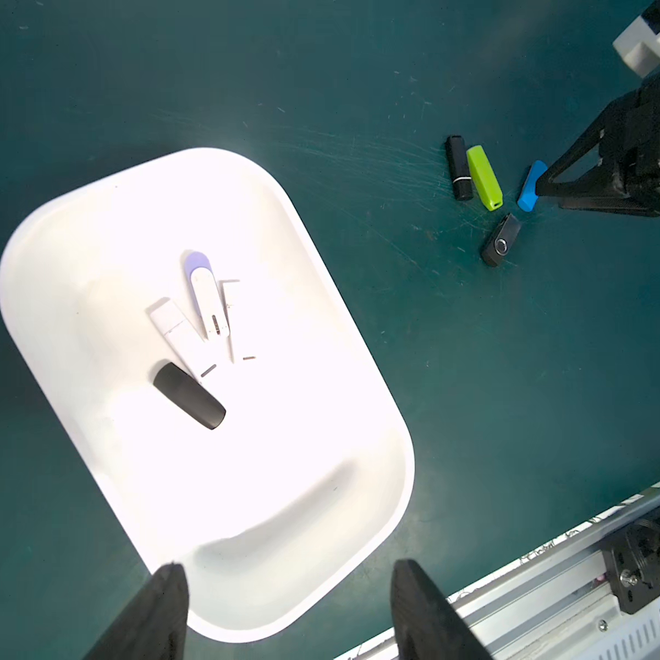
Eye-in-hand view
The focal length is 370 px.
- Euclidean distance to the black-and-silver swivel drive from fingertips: 35 cm.
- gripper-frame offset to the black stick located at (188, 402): 7 cm to the left, 6 cm down and 14 cm forward.
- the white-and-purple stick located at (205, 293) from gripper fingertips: 20 cm.
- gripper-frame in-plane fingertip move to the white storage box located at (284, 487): 1 cm to the left and 12 cm down.
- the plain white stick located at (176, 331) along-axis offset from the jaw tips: 17 cm.
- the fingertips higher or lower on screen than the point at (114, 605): Higher.
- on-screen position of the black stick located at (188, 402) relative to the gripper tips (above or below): Above.
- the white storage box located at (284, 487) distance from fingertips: 18 cm.
